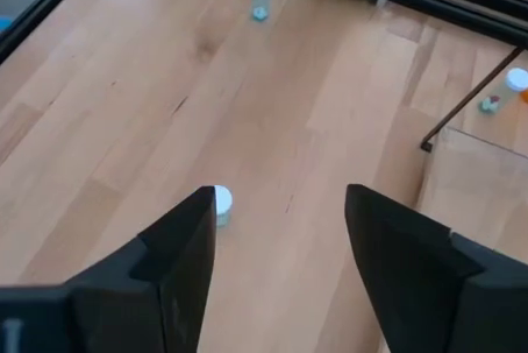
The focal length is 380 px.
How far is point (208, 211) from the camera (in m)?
0.088
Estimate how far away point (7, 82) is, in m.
0.459
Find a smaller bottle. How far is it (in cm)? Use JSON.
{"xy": [519, 79], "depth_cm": 41.4}
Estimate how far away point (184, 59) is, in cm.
48.4
